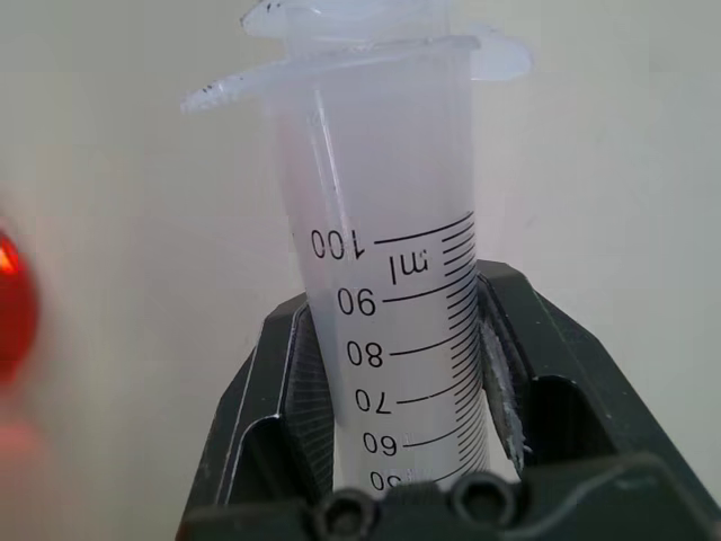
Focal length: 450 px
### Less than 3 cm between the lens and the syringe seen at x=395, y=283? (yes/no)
no

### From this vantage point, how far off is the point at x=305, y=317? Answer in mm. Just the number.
81

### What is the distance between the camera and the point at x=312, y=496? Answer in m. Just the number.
0.07

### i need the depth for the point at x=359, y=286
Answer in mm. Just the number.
72

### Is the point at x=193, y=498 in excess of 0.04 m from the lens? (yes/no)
yes

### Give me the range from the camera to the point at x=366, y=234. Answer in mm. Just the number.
69

